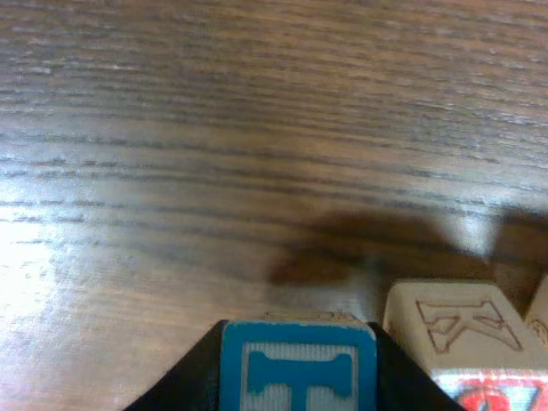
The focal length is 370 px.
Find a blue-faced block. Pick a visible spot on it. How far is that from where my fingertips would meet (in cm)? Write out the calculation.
Where the fingertips would meet: at (295, 340), depth ~ 9.5 cm
Blue-faced block: at (297, 365), depth ~ 7.1 cm
Forward = object depth - fingertip depth = 7.1 - 9.5 = -2.4 cm
Right of the fingertips ~ 0.0 cm
Down from the fingertips ~ -0.4 cm
Distance = sqrt(forward**2 + right**2 + down**2) = sqrt((-2.4)**2 + 0.0**2 + (-0.4)**2) = 2.4 cm
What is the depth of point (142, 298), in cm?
10.6
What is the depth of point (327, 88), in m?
0.080
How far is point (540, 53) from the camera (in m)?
0.077
